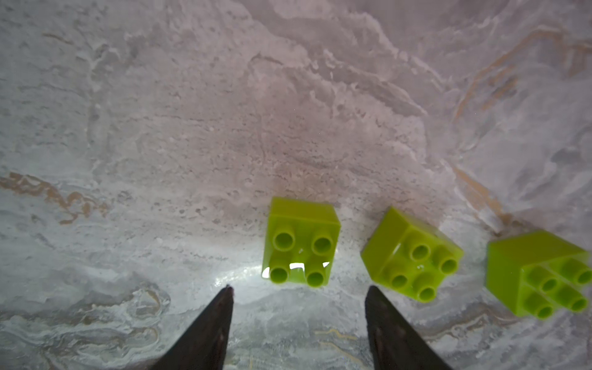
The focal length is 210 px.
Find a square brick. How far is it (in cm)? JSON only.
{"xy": [301, 241], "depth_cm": 9.0}
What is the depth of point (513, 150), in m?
0.103
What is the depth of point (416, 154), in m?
0.102
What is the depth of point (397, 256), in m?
0.097
